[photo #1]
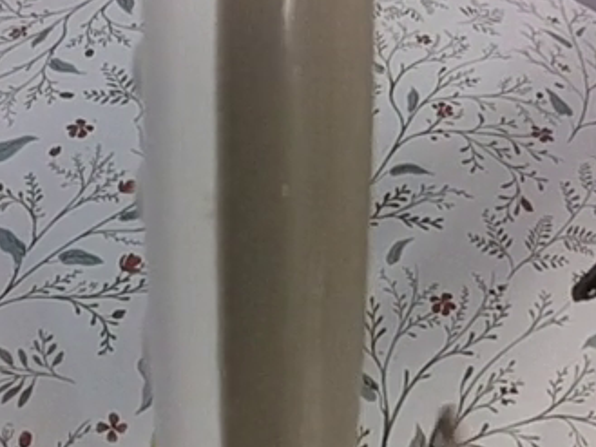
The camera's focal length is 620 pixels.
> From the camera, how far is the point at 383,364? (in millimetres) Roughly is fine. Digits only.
284
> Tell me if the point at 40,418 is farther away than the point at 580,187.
no
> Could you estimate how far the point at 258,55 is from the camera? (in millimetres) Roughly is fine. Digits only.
45
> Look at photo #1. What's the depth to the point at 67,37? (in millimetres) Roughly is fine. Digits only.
424
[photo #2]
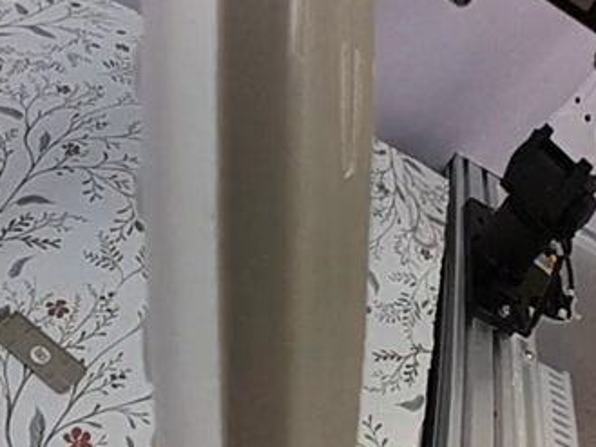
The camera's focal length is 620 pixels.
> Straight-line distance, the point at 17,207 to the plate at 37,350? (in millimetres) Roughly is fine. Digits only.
120
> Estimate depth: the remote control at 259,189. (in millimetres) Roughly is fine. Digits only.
47
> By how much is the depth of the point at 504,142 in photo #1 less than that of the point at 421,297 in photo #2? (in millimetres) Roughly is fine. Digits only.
106
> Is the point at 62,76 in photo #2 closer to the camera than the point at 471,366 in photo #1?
no
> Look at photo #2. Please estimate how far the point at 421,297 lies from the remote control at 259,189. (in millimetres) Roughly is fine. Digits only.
480
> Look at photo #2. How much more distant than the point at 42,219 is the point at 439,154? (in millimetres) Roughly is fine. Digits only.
399
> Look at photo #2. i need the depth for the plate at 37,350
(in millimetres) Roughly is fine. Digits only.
313
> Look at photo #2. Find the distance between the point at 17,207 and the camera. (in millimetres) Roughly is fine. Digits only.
388
